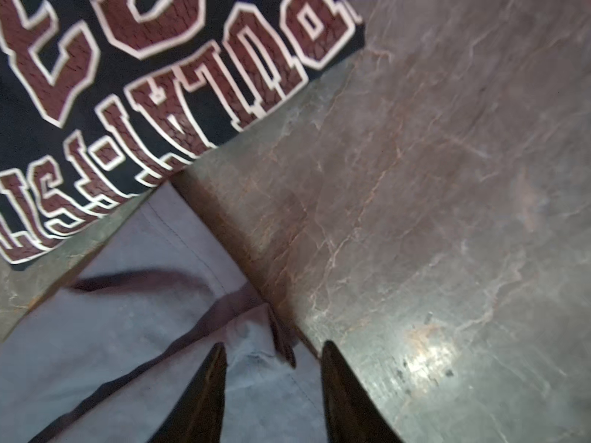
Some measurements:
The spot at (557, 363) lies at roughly 13 centimeters from the camera.
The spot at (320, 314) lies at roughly 14 centimeters from the camera.
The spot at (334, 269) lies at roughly 14 centimeters from the camera.
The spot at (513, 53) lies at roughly 13 centimeters from the camera.
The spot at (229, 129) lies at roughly 13 centimeters from the camera.
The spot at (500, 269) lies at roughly 13 centimeters from the camera.
